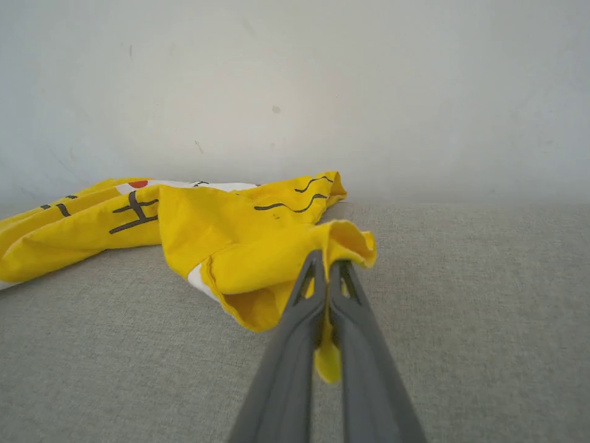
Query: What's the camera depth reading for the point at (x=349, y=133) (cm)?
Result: 35.4 centimetres
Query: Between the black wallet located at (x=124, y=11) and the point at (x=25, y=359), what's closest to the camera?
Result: Not visible
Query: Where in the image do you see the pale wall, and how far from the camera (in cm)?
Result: (x=367, y=93), 31.5 centimetres
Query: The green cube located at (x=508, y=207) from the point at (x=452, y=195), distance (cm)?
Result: Not visible
